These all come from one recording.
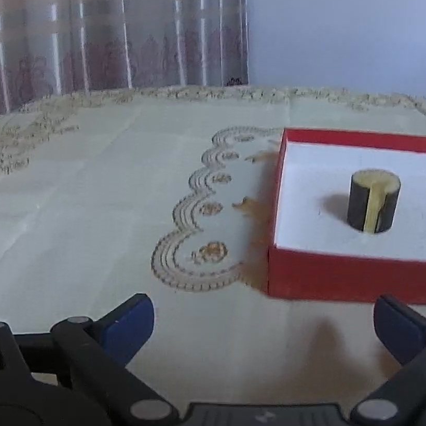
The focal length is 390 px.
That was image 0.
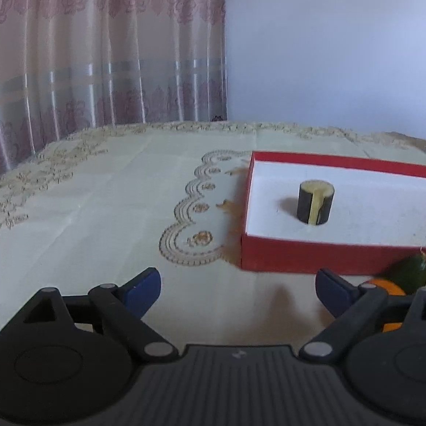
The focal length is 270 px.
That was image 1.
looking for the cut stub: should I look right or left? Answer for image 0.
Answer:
right
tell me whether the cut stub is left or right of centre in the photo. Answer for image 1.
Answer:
right
